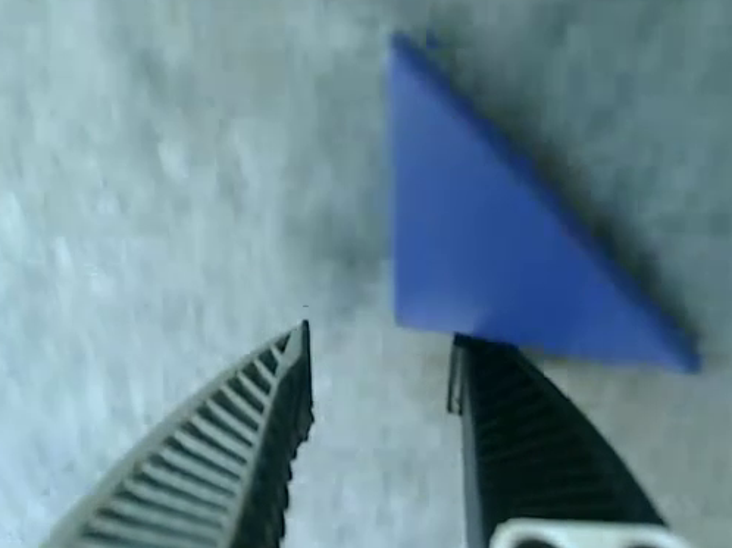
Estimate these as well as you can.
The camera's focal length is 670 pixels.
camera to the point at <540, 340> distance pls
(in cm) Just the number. 12.3
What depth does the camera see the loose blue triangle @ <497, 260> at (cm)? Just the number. 12.0
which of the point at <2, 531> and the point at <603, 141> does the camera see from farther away point at <2, 531>
